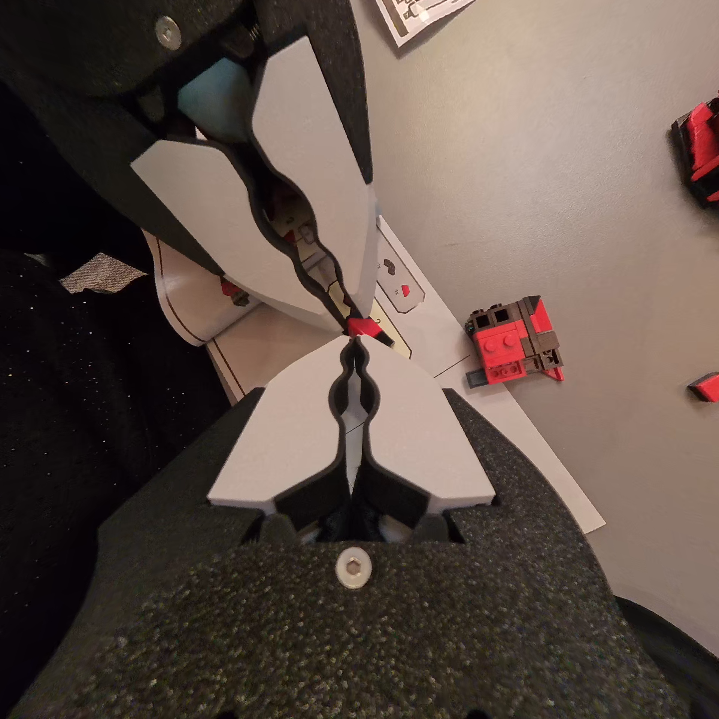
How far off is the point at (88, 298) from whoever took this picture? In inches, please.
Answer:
9.5
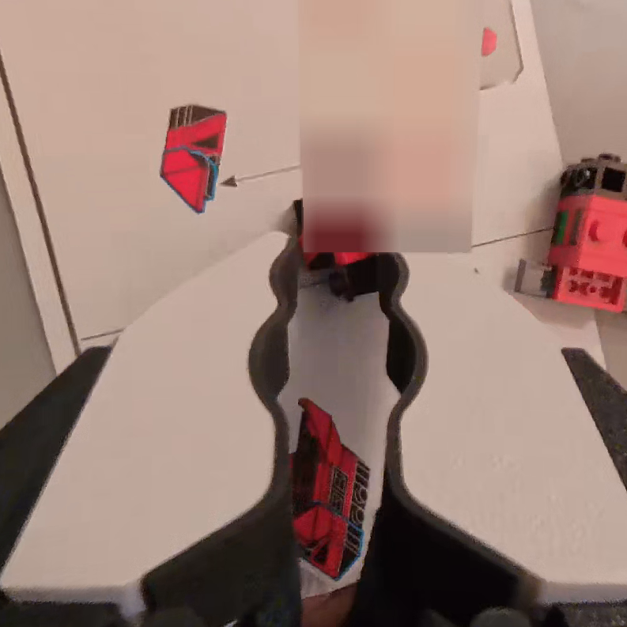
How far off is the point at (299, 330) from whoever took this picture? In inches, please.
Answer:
5.9
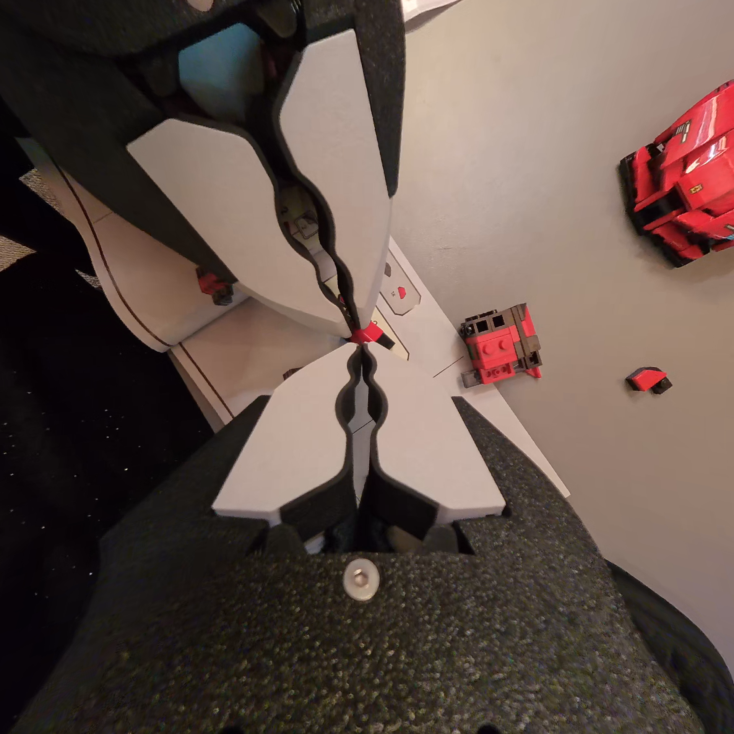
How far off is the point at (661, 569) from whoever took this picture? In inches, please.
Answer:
6.4
